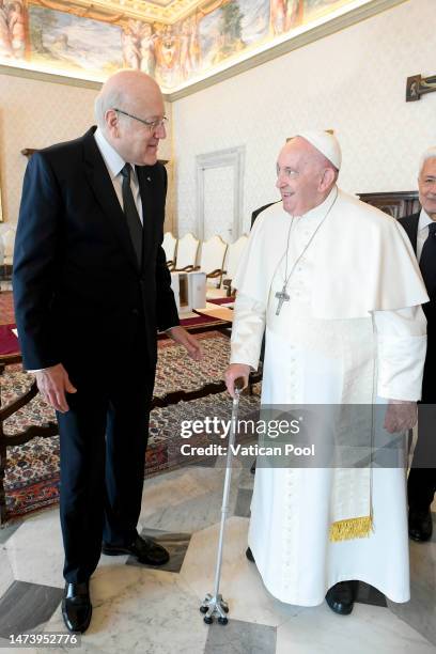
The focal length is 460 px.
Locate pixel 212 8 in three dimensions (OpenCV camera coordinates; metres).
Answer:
(-0.12, -6.38, 9.14)

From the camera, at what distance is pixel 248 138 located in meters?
8.70

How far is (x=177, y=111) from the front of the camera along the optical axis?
10.7 m

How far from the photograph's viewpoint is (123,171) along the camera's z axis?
5.70 ft

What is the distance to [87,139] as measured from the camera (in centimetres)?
166

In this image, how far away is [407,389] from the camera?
1741 millimetres

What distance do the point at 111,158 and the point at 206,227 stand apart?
8851 mm

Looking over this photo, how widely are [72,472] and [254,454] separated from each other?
72.8 inches

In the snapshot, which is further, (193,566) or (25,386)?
(25,386)

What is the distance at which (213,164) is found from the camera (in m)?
9.78

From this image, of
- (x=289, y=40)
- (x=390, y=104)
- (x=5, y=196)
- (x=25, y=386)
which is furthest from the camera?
(x=5, y=196)

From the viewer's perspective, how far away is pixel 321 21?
6848 millimetres

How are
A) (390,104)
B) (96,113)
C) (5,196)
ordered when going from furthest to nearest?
(5,196) > (390,104) > (96,113)

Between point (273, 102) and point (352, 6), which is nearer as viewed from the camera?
point (352, 6)

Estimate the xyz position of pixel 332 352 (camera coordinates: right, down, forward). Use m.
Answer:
(0.44, 0.10, 1.76)

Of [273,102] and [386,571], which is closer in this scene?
[386,571]

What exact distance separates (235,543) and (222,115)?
8775 millimetres

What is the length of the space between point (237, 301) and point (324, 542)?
1.05 meters

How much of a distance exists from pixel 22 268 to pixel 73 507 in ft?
3.17

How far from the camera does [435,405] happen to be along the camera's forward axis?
2391 millimetres

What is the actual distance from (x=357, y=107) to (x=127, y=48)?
20.3 feet

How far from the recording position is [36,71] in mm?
9250

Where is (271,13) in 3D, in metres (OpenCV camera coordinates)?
(0.92, -5.32, 7.76)
